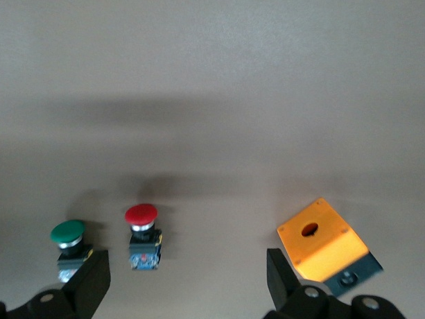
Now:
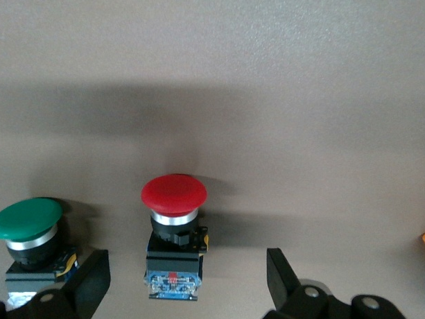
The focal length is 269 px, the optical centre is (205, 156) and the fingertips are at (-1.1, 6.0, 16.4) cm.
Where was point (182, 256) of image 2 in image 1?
[146, 245]
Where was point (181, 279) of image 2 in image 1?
[148, 257]
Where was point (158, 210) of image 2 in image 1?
[133, 223]
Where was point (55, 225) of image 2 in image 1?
[81, 234]
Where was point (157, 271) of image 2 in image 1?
[135, 254]
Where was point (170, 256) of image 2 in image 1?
[140, 246]
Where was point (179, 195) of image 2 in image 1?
[143, 215]
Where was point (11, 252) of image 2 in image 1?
[60, 249]
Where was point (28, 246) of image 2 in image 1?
[68, 246]
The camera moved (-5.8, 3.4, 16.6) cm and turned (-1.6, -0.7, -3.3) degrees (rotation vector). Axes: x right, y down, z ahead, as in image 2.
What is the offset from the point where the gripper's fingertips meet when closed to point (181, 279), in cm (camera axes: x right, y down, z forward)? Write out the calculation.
Same point in image 1: (148, 257)
Lens distortion: small
Corrected for the turn = (148, 257) rotated by (1.6, 0.7, 3.3) degrees = (147, 245)
Shift in x = 147 - 181 = -34 px
Pixels from centre = 147 - 205 = -58 px
Depth = (focal length · move right - pixels from centre · move ahead) / shift = (269 · (-5.8) - (-58) · 16.6) / (-34) = (-1560.2 - (-962.8)) / (-34) = -597.4 / (-34) = 17.6 cm
Right of the camera = (x - centre x) · depth / focal length = (181 - 205) · 17.6 / 269 = -1.6 cm
Down from the camera = (y - centre y) · depth / focal length = (279 - 156) · 17.6 / 269 = 8.0 cm
From the fingertips = (right, down, depth) - fingertips = (-1.6, 8.0, 17.6) - (-1.1, 6.0, 16.4) = (-0.5, 2.0, 1.2) cm
Would closing now pinch that exact spot? no
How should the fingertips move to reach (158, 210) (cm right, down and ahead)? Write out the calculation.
Same point in image 1: (133, 223)
Lens distortion: small
Corrected for the turn = (133, 223) rotated by (1.6, 0.7, 3.3) degrees = (133, 211)
Shift in x = 133 - 158 = -25 px
Pixels from centre = 133 - 205 = -72 px
Depth = (focal length · move right - pixels from centre · move ahead) / shift = (269 · (-5.8) - (-72) · 16.6) / (-25) = (-1560.2 - (-1195.2)) / (-25) = -365 / (-25) = 14.6 cm
Right of the camera = (x - centre x) · depth / focal length = (158 - 205) · 14.6 / 269 = -2.6 cm
Down from the camera = (y - centre y) · depth / focal length = (210 - 156) · 14.6 / 269 = 2.9 cm
From the fingertips = (right, down, depth) - fingertips = (-2.6, 2.9, 14.6) - (-1.1, 6.0, 16.4) = (-1.5, -3.1, -1.8) cm
Would closing now pinch that exact spot? no
